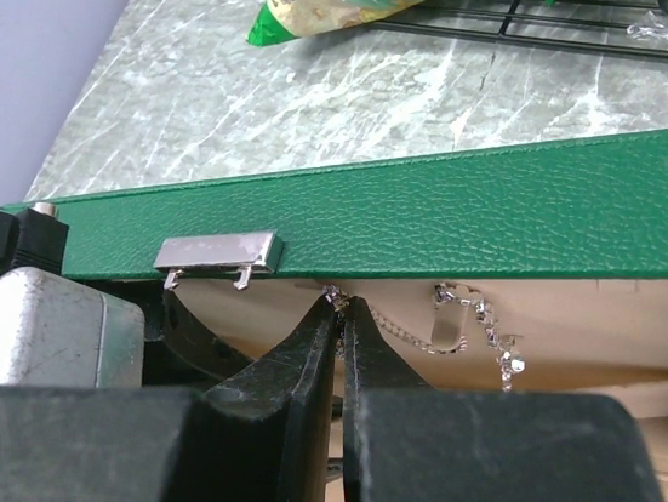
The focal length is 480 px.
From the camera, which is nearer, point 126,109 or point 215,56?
point 215,56

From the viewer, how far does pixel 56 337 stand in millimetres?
78

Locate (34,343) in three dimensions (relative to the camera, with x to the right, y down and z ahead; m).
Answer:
(-0.045, 0.014, 0.074)

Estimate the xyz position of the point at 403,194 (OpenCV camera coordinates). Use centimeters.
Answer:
(1.4, -1.2, 9.8)

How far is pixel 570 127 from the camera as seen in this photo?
304 millimetres

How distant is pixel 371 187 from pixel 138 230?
0.228ft

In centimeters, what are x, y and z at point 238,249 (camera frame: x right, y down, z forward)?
(-2.1, 0.0, 10.6)

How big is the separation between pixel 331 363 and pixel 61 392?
6.2 centimetres

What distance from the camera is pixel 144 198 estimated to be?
13.9 cm

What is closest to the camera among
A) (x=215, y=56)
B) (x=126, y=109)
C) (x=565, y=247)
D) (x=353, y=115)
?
(x=565, y=247)

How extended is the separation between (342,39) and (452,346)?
0.338 meters

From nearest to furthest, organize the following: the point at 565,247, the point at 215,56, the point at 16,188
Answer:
the point at 565,247, the point at 215,56, the point at 16,188

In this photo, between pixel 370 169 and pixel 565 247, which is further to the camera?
pixel 370 169

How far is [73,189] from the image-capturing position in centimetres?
55.7

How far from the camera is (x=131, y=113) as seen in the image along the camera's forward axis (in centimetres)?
54.6

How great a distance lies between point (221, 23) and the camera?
51.6 centimetres

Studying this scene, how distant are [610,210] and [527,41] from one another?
0.305 metres

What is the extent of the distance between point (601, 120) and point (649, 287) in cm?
22.1

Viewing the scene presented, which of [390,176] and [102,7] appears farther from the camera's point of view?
[102,7]

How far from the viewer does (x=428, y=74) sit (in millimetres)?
370

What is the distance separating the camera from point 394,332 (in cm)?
17.0

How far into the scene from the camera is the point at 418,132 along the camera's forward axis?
359mm
